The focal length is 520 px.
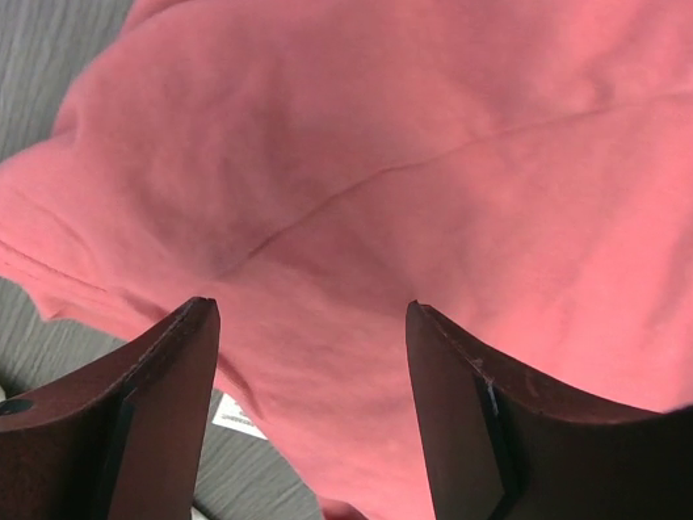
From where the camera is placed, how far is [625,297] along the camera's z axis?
0.16 m

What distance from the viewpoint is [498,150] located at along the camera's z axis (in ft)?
0.48

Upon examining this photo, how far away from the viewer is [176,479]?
10.7 cm

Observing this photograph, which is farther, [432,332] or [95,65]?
[95,65]

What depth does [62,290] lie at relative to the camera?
188mm

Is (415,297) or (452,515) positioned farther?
(415,297)

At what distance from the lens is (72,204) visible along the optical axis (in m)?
0.17

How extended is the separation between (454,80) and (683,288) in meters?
0.09

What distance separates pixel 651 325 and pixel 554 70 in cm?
8.2

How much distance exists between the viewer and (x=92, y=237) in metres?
0.17

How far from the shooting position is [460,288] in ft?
0.55

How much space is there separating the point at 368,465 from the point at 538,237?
0.365 ft

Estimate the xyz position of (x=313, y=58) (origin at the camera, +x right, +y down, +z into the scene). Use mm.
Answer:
(-9, -55, 138)

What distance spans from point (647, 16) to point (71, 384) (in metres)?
0.14

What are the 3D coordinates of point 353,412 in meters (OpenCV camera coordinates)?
(0.002, 0.057, 0.192)

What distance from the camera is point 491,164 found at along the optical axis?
5.84 inches

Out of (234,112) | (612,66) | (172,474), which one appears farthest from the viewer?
(234,112)

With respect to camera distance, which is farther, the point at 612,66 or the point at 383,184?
the point at 383,184

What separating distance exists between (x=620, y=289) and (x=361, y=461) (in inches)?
4.45

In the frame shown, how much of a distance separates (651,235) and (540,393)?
8.8 centimetres

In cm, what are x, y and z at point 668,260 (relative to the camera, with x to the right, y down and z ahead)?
(9.0, 0.0, 14.8)

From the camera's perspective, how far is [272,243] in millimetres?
169

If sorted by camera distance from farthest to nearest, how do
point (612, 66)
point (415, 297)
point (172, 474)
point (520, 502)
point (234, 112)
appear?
point (415, 297)
point (234, 112)
point (612, 66)
point (172, 474)
point (520, 502)
